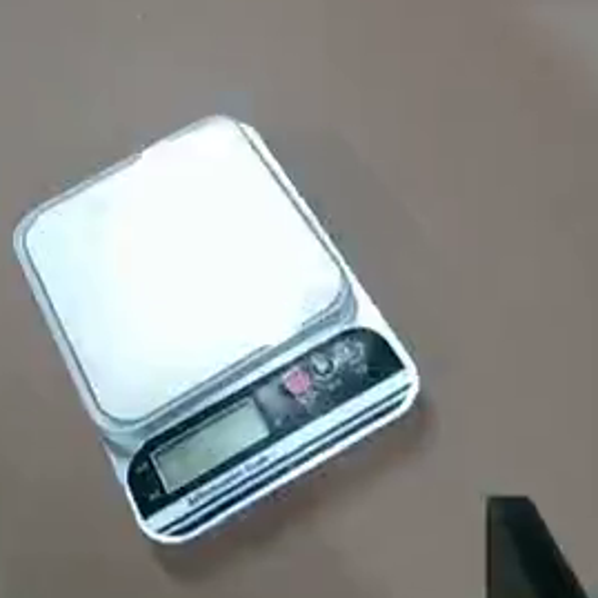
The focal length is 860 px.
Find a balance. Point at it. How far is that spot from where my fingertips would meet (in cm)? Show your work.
Where the fingertips would meet: pixel (242, 503), depth: about 15.6 cm
Balance: pixel (207, 319), depth: about 42.3 cm
Forward = object depth - fingertip depth = 42.3 - 15.6 = 26.7 cm
Right of the fingertips: about -3.2 cm
Down from the fingertips: about 0.3 cm
Total distance = sqrt(forward^2 + right^2 + down^2) = sqrt(26.7^2 + (-3.2)^2 + 0.3^2) = 26.9 cm
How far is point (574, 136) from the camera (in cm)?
49.1
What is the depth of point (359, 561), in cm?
38.3
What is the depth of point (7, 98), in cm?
58.1
